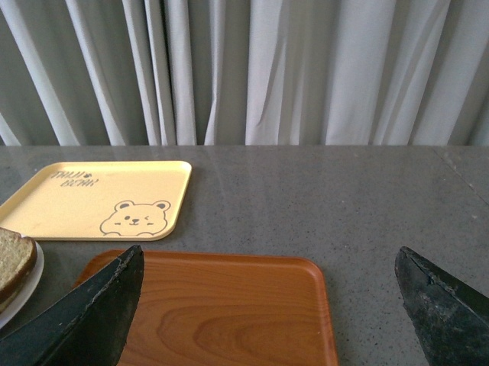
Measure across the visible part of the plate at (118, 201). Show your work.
Physical size ~ 30.6 cm
Edges: (7, 200), (182, 200)
Size in the image = 182 - 7 = 175 px
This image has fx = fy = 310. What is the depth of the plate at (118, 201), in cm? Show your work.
Distance from the camera = focal length * physical size / size in the image = 310 * 30.6 / 175 = 54.2 cm
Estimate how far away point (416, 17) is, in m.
0.518
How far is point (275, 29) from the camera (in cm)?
53.4
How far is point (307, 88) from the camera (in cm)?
62.4
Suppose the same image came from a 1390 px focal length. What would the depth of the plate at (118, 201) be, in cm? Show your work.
Distance from the camera = focal length * physical size / size in the image = 1390 * 30.6 / 175 = 243.1 cm
